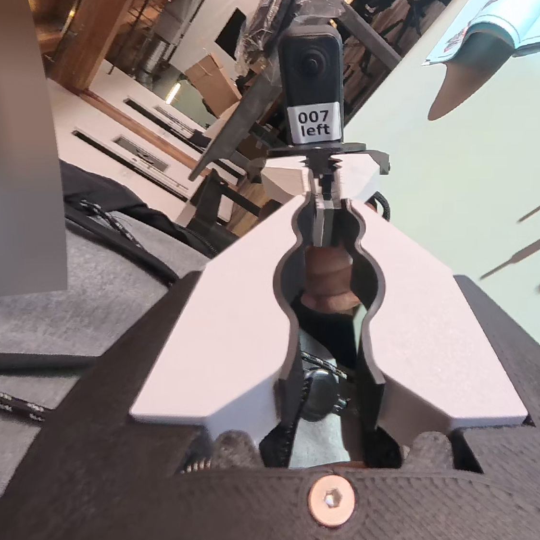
**Question:** I want to know how far point (x=278, y=341) is from the camera. Use mm. Return JSON.
**Answer:** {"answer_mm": 80}

**Question:** Which object lies further away from the lens, point (x=255, y=305) or point (x=117, y=211)? Return JSON.
**Answer:** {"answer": "point (x=117, y=211)"}

**Question:** What's the z-distance of point (x=91, y=243) from the camera in mm? Return JSON.
**Answer:** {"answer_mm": 287}

**Question:** Where along the depth axis is point (x=124, y=197), counting from the camera in mm? Return JSON.
**Answer:** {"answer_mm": 362}

**Question:** From the camera, how far is point (x=493, y=437) in mm? Return JSON.
**Answer:** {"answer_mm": 60}

**Question:** need distance point (x=278, y=341) to point (x=255, y=305)
Use mm. Return JSON.
**Answer:** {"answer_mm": 12}

